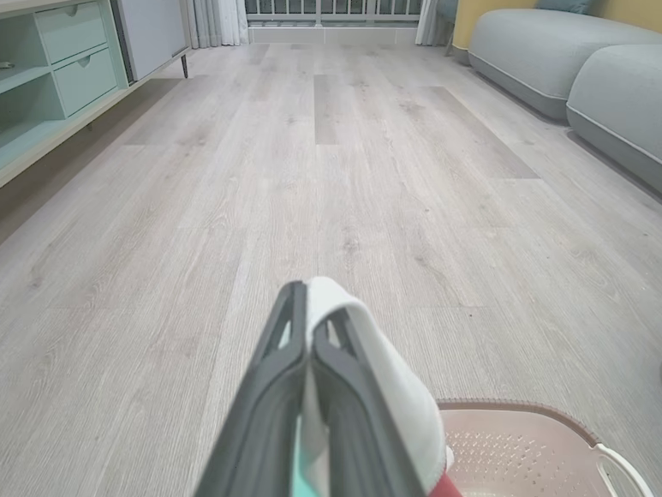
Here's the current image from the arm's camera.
<question>Give the depth of pixel (105, 172) relative to the camera. Answer in meters. Roughly is fine.</question>
<answer>1.4</answer>
<question>I'd like the distance from the camera to pixel (415, 294). Answer in meters. Roughly is fine.</question>
<answer>0.9</answer>
<question>What distance is pixel (629, 91) from the camera at, in meters? Roughly is fine.</question>
<answer>1.3</answer>
<question>Camera distance of pixel (661, 170), in meters? Roughly is fine.</question>
<answer>1.2</answer>
<question>I need to know: is pixel (1, 487) over 1 meter from the camera? True or false?</question>
<answer>false</answer>
<question>Range to pixel (205, 208), in meters? Roughly is fine.</question>
<answer>1.2</answer>
<question>how far away is pixel (635, 491) from the camera in this shot
Answer in meters. Roughly is fine.</question>
<answer>0.4</answer>
<question>Give the 3D distance separating pixel (415, 294) and pixel (661, 170). Answer in meters. Roughly is fine.</question>
<answer>0.9</answer>
